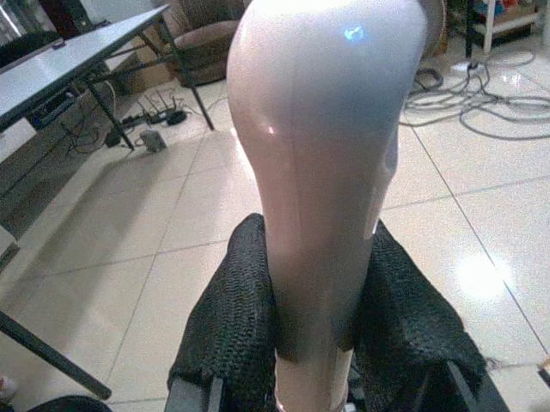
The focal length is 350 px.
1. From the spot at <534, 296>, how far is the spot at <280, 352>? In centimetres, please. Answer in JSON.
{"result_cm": 90.9}
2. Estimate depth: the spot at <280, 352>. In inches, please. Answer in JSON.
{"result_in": 3.0}
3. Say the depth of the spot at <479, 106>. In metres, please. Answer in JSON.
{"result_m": 1.325}
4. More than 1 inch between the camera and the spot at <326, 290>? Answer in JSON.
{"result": true}
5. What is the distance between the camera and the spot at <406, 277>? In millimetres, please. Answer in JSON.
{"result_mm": 66}
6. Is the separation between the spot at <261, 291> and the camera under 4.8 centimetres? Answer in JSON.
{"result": false}
